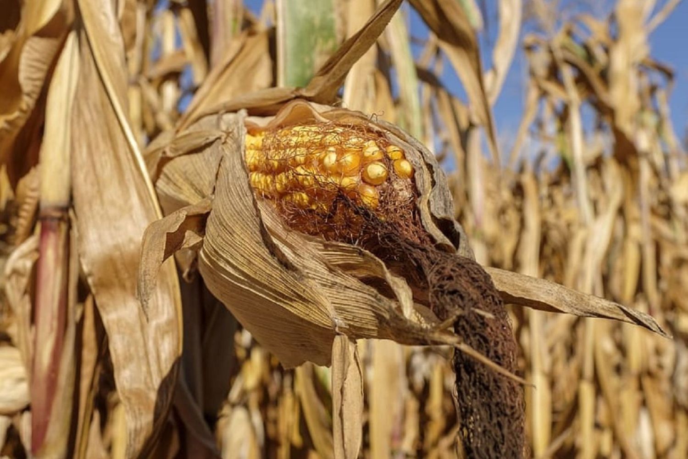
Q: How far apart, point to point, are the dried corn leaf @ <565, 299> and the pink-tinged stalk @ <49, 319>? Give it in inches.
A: Looks like 9.9 in.
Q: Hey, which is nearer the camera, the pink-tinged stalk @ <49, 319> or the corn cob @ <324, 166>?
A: I'd say the corn cob.
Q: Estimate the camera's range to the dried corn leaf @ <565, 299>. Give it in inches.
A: I'd say 14.6 in.
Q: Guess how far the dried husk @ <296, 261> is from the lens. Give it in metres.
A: Roughly 0.390 m.
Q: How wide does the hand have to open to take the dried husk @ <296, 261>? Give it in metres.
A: Best guess: 0.099 m.
